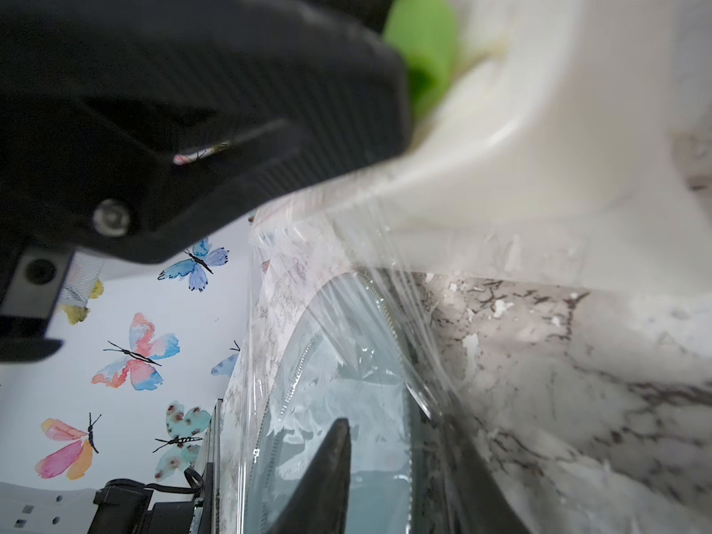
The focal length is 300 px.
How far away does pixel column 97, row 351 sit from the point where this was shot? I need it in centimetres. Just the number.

65.7

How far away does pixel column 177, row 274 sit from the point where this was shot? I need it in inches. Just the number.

27.7

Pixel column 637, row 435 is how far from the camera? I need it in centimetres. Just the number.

6.6

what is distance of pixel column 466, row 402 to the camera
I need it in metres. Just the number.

0.113

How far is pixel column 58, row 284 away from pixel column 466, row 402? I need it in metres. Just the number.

0.127

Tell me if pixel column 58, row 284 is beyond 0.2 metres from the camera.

no

